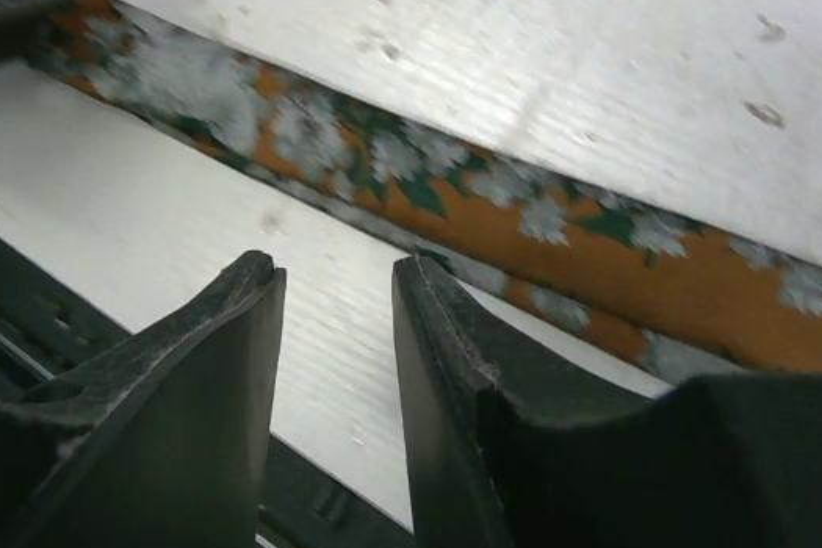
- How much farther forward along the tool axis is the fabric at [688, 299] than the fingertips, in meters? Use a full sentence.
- Ignoring sideways offset, the fabric at [688, 299] is ahead of the fingertips along the gripper's axis by 0.007 m.
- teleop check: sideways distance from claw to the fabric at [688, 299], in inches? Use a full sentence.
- To line the gripper up with the fabric at [688, 299], it needs to move 3.6 in right.
